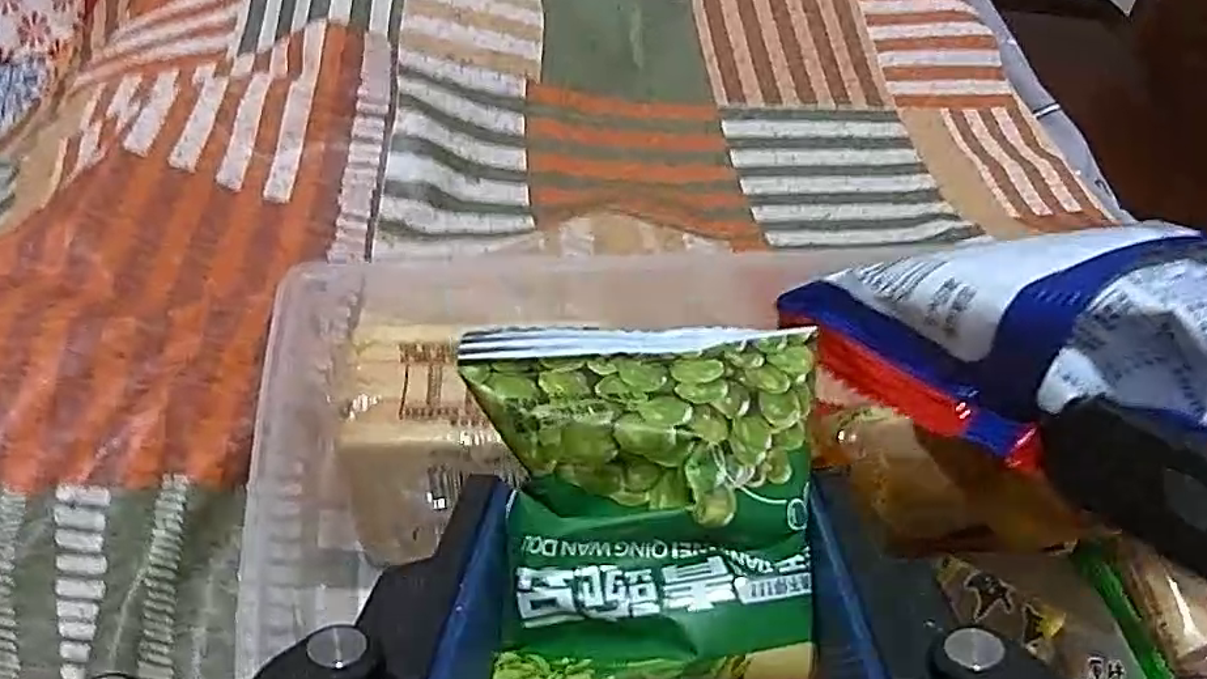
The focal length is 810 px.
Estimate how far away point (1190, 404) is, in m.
0.10
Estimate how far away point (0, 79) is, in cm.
56.4
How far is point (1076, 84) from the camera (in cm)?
177.2
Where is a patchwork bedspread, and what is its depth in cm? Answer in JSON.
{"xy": [11, 233], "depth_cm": 23.6}
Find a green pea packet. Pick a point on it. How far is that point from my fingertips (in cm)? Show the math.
Where the fingertips would meet: pixel (663, 501), depth ≈ 13.1 cm
Green pea packet: pixel (658, 517), depth ≈ 10.1 cm
Forward = object depth − fingertip depth = 10.1 − 13.1 = -3.0 cm
Right of the fingertips ≈ -0.1 cm
Down from the fingertips ≈ -0.6 cm
Straight-line distance = √(forward² + right² + down²) = √((-3.0)² + (-0.1)² + (-0.6)²) = 3.1 cm
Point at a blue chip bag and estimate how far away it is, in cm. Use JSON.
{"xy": [977, 339], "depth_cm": 11.7}
